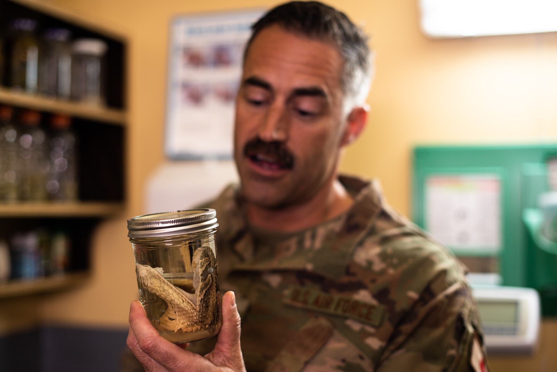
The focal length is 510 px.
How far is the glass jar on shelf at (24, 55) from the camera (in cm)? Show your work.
Edges: (24, 18), (24, 90)
Actual size ≈ 22.4 cm
Apparent size = 90 − 18 = 72 px
Depth = focal length × actual size / apparent size = 510 × 22.4 / 72 = 158.7 cm
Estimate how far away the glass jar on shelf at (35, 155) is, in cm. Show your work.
Edges: (34, 111), (34, 201)
Actual size ≈ 29.3 cm
Apparent size = 201 − 111 = 90 px
Depth = focal length × actual size / apparent size = 510 × 29.3 / 90 = 166.0 cm
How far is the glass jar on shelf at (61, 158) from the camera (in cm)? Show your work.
Edges: (62, 114), (61, 200)
Actual size ≈ 30.3 cm
Apparent size = √((62 − 61)² + (200 − 114)²) = 86 px
Depth = focal length × actual size / apparent size = 510 × 30.3 / 86 = 179.7 cm
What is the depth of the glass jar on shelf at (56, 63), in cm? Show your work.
Edges: (55, 28), (54, 96)
Actual size ≈ 23.0 cm
Apparent size = √((55 − 54)² + (96 − 28)²) = 68 px
Depth = focal length × actual size / apparent size = 510 × 23.0 / 68 = 172.5 cm
